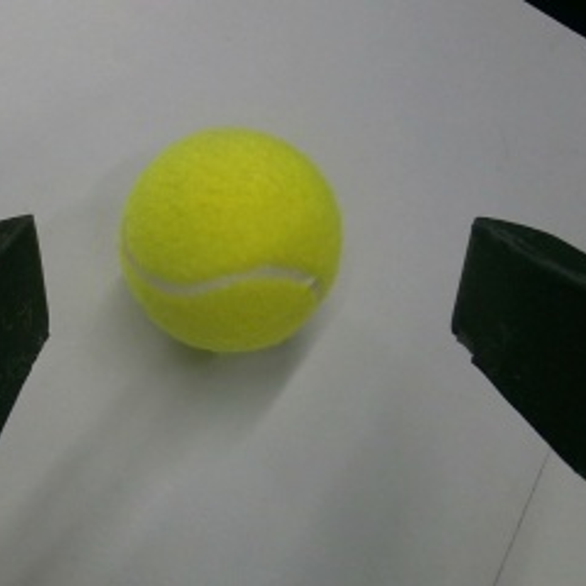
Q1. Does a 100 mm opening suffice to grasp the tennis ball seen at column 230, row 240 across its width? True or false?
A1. true

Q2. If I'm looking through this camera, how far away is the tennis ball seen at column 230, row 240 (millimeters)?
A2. I'd say 130 mm.

